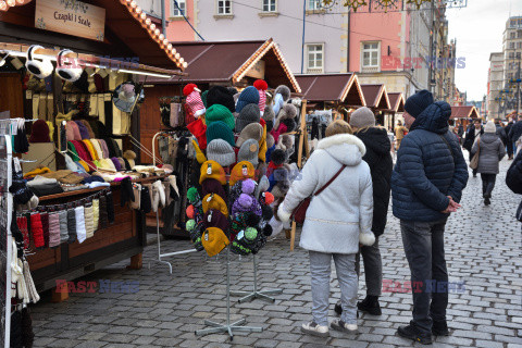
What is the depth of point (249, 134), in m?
5.457
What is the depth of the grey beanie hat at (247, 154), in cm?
533.2
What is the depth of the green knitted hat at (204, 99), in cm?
597.1
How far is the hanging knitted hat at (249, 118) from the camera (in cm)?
563.7
